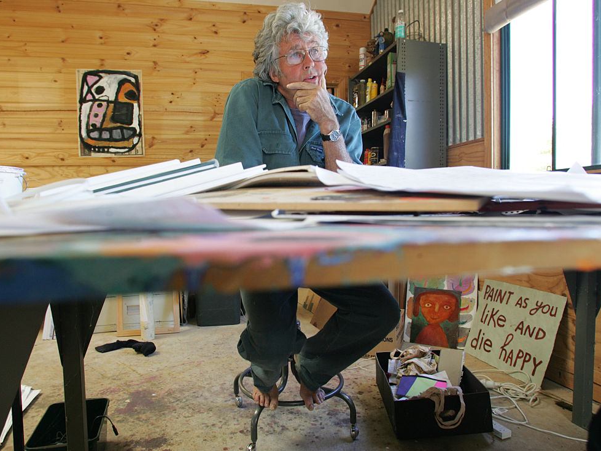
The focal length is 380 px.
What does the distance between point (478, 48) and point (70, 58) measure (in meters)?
3.54

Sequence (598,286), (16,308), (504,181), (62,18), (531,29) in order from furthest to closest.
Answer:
(62,18) > (531,29) > (598,286) > (16,308) > (504,181)

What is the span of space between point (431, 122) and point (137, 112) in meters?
2.72

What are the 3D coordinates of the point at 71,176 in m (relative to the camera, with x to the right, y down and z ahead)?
(-2.22, -0.48, 3.72)

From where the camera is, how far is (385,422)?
145 cm

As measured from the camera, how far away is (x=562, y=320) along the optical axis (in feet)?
5.62

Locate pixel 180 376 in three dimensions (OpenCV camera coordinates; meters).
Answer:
(-0.59, 0.74, 1.89)

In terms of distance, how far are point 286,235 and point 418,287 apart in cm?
223

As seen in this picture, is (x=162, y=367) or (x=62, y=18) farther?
(x=62, y=18)

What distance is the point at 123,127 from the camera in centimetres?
369

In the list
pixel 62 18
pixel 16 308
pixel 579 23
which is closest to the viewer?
pixel 16 308

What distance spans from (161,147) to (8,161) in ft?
4.52

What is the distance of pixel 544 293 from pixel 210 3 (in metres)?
3.86

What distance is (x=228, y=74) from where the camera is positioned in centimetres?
392

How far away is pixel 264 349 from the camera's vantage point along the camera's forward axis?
114 cm

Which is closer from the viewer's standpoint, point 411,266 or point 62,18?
point 411,266

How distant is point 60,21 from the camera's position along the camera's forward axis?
11.8 feet

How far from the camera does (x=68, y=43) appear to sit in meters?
3.63

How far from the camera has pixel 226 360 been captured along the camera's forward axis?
210 cm

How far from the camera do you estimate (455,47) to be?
8.88ft

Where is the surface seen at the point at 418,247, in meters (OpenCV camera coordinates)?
(0.07, 0.01, 0.21)

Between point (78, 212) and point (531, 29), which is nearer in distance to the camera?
point (78, 212)

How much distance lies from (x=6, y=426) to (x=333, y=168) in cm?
150
